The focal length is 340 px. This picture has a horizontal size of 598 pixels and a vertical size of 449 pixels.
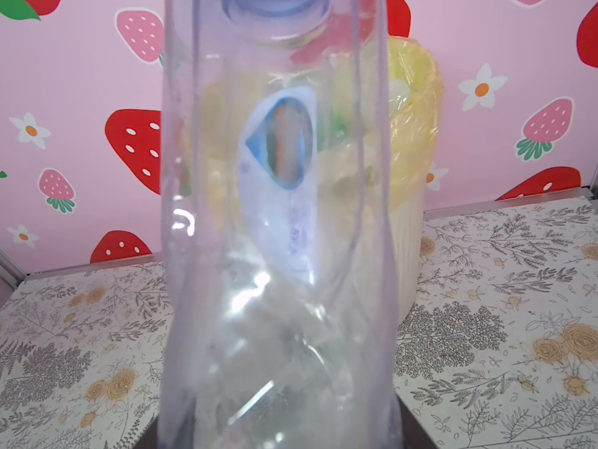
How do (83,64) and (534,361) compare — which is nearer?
(534,361)

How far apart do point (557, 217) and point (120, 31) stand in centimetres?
69.8

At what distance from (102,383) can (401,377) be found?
1.438ft

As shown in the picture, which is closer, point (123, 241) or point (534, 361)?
point (534, 361)

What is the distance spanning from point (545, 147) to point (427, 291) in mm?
296

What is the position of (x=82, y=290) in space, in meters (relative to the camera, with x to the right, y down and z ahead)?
(-0.437, 0.124, 0.678)

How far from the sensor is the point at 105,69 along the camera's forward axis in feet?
1.637

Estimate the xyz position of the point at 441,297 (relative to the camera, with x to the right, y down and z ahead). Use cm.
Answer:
(19.8, 9.5, 49.4)

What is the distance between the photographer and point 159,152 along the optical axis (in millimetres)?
585

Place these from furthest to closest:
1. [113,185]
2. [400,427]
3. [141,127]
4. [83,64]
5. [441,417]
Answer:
1. [113,185]
2. [141,127]
3. [83,64]
4. [441,417]
5. [400,427]

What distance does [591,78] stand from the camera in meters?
0.491

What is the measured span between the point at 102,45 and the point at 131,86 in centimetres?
6.1

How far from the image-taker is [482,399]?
396 mm

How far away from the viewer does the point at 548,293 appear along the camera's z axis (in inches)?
18.28

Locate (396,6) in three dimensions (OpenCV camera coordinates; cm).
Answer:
(12.5, -26.3, 44.1)

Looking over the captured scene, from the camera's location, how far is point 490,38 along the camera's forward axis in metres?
0.462

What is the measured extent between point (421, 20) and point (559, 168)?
1.117ft

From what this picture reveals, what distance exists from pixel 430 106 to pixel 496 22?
26.6 cm

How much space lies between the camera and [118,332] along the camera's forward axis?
0.583 metres

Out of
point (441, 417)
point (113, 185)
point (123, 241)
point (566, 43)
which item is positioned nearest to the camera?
point (441, 417)

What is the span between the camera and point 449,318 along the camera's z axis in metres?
0.469

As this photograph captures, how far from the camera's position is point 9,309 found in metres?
0.690

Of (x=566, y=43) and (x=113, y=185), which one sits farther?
(x=113, y=185)
